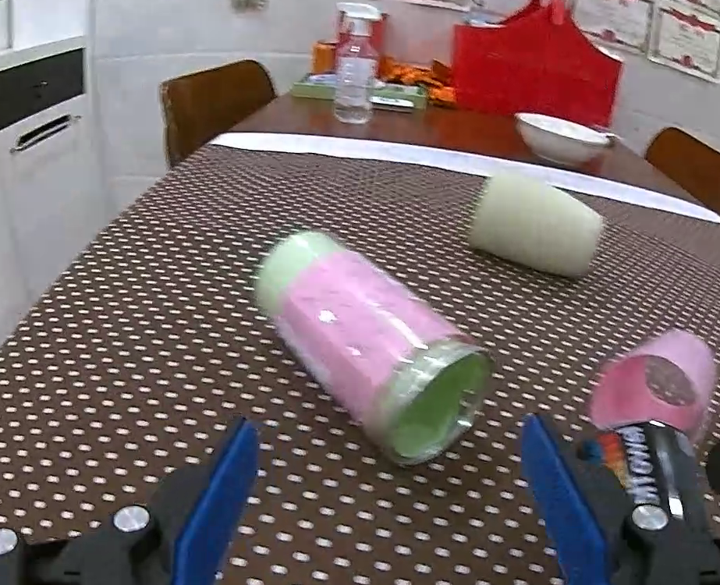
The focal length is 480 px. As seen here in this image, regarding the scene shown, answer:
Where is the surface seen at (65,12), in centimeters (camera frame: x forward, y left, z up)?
(110.0, 93.1, 86.8)

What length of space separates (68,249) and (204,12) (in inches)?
32.11

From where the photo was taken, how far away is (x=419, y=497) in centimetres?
21.3

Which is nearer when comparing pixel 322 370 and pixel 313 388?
pixel 322 370

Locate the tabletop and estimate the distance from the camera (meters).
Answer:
[134,340], 0.285 meters

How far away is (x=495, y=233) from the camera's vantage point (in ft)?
1.271

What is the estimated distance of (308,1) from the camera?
112.1cm

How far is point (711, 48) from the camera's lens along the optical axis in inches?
40.97

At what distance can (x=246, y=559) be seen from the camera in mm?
177

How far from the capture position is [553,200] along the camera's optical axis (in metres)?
0.373

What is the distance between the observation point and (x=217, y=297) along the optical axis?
33.6cm

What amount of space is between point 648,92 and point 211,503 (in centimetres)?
153.0

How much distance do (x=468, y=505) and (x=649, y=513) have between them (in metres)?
0.154

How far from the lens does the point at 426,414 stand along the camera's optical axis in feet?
0.754

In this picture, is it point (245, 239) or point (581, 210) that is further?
point (245, 239)

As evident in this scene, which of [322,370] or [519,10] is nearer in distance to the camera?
[322,370]

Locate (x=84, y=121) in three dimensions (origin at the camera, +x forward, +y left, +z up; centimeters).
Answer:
(126.1, 86.9, 53.5)

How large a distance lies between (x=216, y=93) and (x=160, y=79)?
595mm
